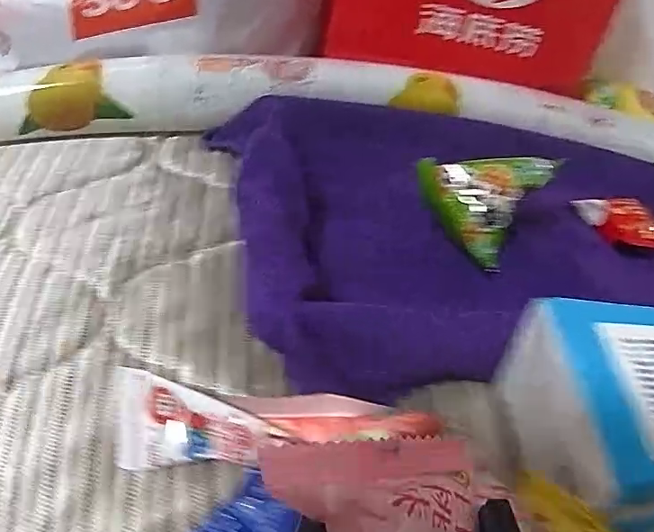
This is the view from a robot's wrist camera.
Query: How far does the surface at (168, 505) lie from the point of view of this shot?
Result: 7.1 inches
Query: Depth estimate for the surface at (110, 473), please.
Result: 7.3 inches
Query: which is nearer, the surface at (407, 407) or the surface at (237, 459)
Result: The surface at (237, 459)
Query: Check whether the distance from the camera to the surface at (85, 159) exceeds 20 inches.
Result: Nope
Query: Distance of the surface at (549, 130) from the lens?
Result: 15.4 inches
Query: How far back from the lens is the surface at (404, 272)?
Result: 11.2 inches
